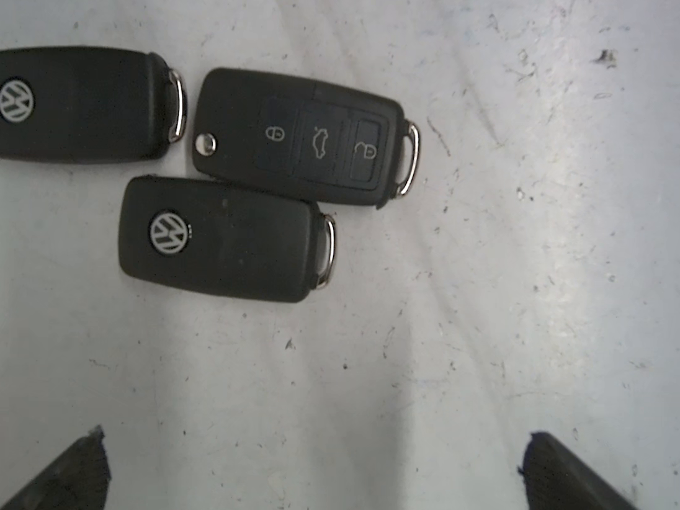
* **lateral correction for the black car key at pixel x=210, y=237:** left
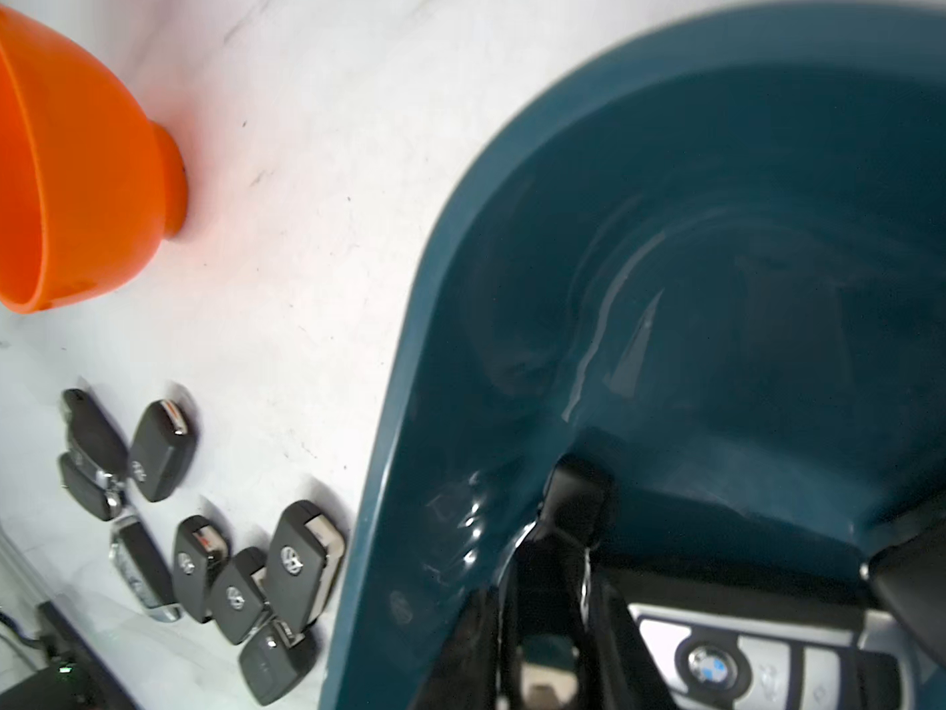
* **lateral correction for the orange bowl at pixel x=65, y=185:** left
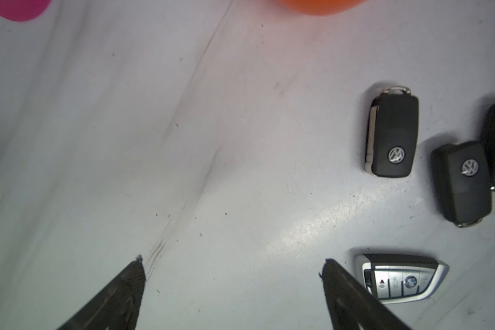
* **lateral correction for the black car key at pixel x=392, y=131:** right
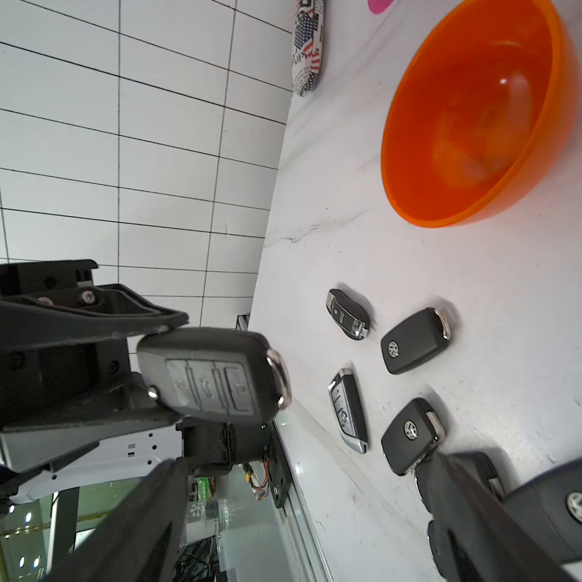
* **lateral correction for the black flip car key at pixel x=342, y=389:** right
